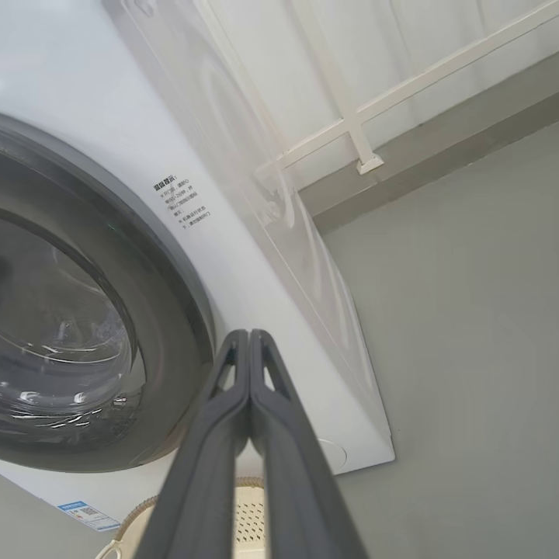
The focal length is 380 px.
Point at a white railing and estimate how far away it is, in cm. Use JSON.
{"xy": [354, 115], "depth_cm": 101.4}
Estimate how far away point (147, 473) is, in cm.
55.4
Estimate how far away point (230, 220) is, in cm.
32.3
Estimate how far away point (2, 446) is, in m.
0.499
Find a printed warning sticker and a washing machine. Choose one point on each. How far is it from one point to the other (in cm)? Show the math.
Printed warning sticker: pixel (175, 189), depth ≈ 31.1 cm
Washing machine: pixel (30, 222), depth ≈ 32.0 cm
Difference in the image plane ≈ 12.7 cm
Depth difference = 32.0 - 31.1 = 0.9 cm
Straight-line distance = √(difference in the image plane² + depth difference²) = √(12.7² + 0.9²) = 12.7 cm
